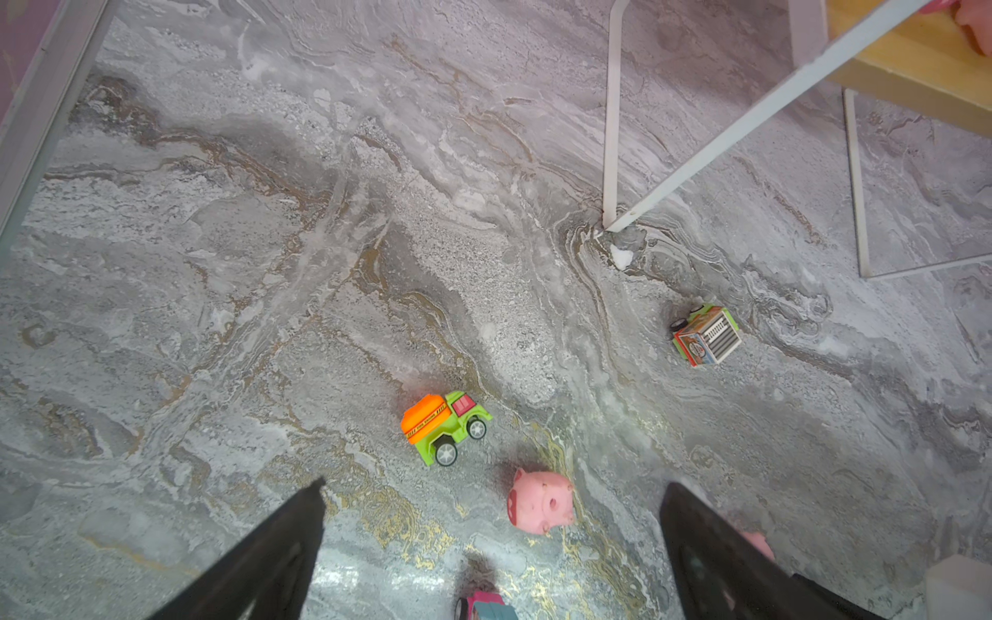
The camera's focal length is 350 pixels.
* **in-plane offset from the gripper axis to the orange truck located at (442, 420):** Left 0.030 m / down 0.065 m.
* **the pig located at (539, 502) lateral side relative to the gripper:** Right.
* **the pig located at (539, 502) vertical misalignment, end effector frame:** Down 0.106 m.
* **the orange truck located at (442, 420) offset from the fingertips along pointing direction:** 0.095 m.
